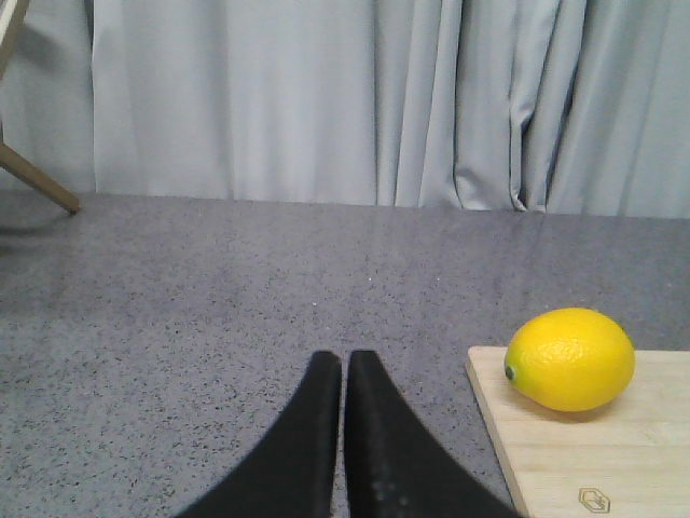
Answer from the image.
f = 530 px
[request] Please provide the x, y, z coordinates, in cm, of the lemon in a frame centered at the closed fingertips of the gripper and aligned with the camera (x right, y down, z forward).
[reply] (14.1, 4.1, 21.7)
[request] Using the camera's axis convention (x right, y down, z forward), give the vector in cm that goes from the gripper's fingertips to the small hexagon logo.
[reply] (14.0, 11.4, 18.6)
